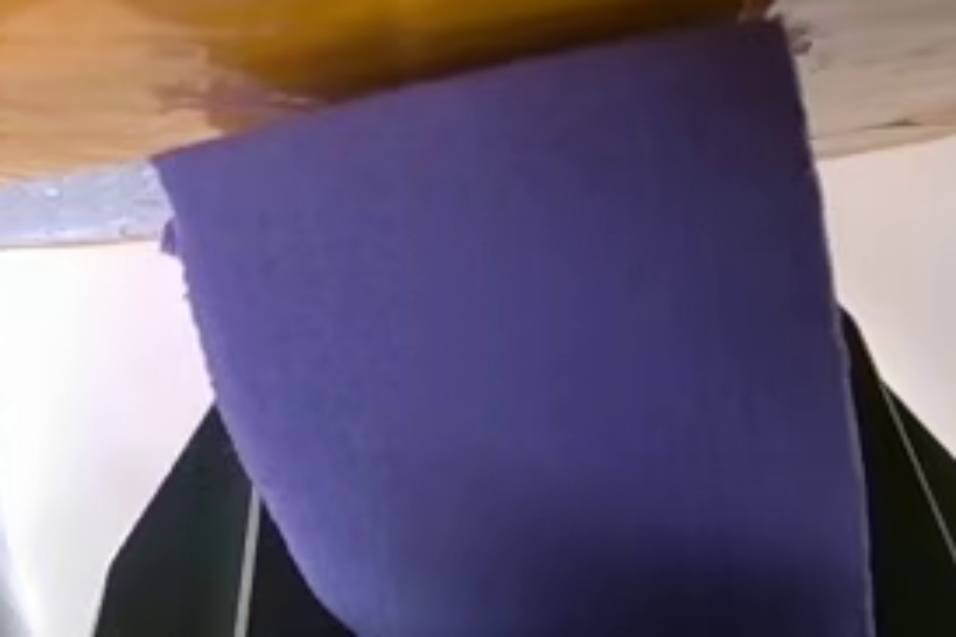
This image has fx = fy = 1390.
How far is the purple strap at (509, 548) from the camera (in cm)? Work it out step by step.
Physical size ≈ 2.4 cm
Edges: (311, 591), (863, 474)
Apparent size = √((863 - 311)² + (591 - 474)²) = 564 px
Distance from the camera = focal length × physical size / apparent size = 1390 × 2.4 / 564 = 5.9 cm
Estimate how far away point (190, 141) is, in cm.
6.3
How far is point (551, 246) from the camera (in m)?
0.054
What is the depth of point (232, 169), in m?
0.059
